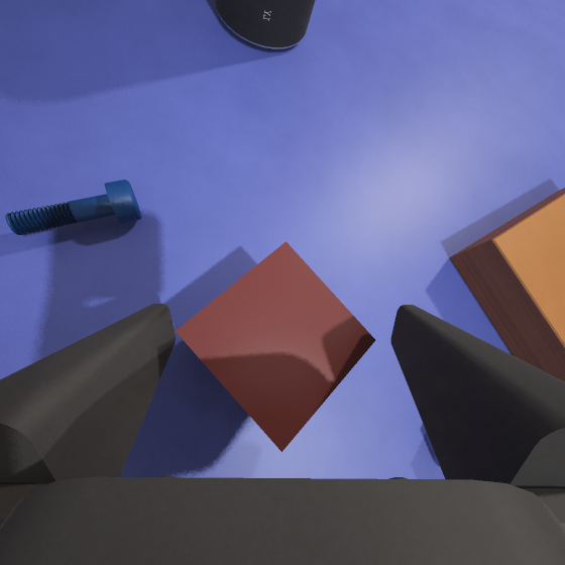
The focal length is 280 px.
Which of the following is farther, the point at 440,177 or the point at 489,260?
the point at 440,177

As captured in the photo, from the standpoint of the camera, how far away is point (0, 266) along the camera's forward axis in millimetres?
122

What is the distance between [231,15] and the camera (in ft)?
0.587

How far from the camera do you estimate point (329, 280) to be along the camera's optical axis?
160 mm

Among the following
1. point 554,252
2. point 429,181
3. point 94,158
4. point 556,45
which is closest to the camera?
point 94,158

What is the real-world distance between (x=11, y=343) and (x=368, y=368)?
16.5 centimetres

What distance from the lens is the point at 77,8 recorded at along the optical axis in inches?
6.54

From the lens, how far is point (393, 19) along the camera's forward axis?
24.2cm

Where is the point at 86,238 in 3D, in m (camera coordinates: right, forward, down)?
(-0.094, 0.133, -0.021)

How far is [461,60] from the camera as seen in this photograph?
0.251 metres

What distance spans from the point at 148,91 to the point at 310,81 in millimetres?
109

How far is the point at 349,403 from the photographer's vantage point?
144 mm

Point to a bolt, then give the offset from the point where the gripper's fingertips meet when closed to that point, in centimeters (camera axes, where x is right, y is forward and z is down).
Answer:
[79,210], offset (-9.0, 2.2, -4.7)

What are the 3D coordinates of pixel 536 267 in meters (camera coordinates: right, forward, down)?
(0.145, 0.159, -0.008)

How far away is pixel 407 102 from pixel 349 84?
0.049 metres

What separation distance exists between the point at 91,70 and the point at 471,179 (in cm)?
26.2

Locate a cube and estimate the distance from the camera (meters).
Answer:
(277, 342), 0.093 meters

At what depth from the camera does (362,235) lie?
174mm

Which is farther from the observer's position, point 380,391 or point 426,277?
point 426,277
